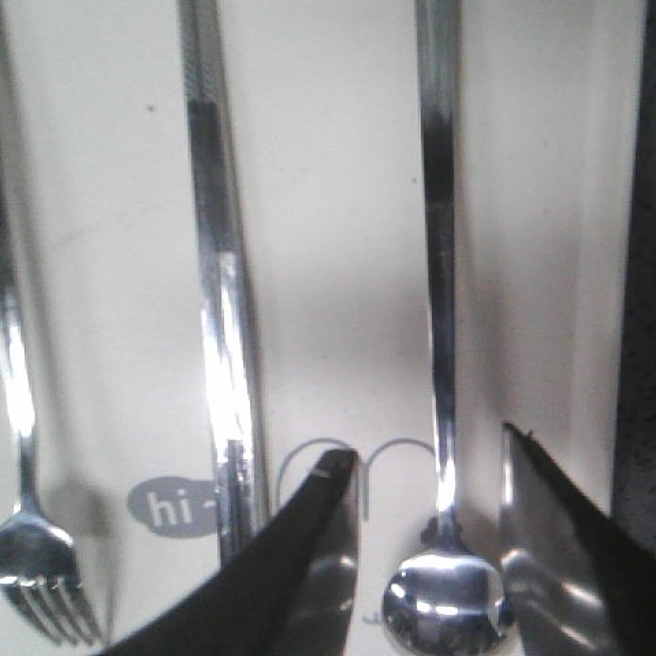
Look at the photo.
Along the direction of approach, how far does the fork lie ahead of the tips? Round it.
4 centimetres
How should I move, left or right, to get my gripper in line with the fork?
(A) right
(B) left
(B)
What is the up/down distance the TCP must travel in the tool frame to align with the fork?
(A) up: 5 centimetres
(B) down: 5 centimetres
(B)
